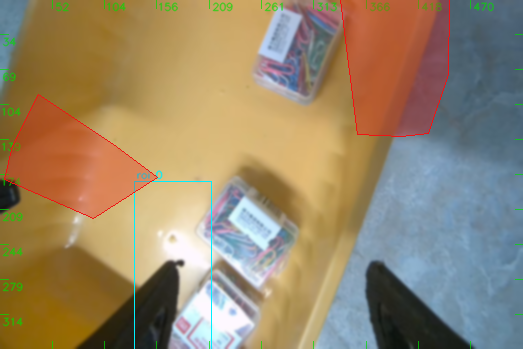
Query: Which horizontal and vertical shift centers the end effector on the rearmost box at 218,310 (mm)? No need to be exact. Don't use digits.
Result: Left by forty-one millimetres, down by one hundred seven millimetres.
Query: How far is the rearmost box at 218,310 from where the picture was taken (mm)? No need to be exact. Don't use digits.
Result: One hundred eighty-five millimetres.
